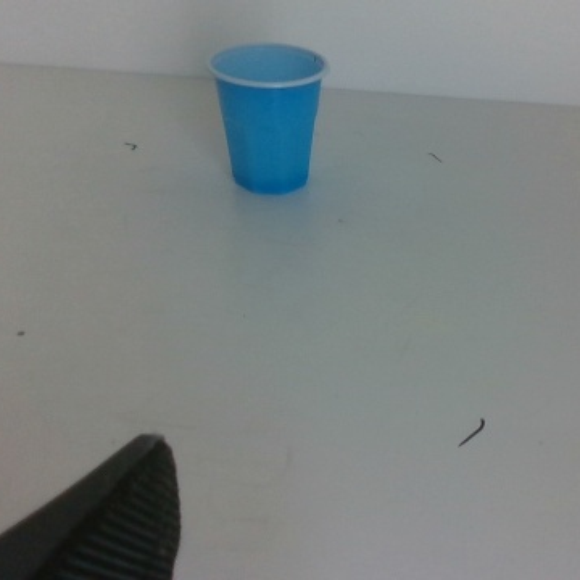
Is the cup to the gripper's left or to its right? Answer in a sentence.
The answer is left.
In gripper-forward terms, how far away is the cup from the tips? Tell me briefly.
351 mm more.
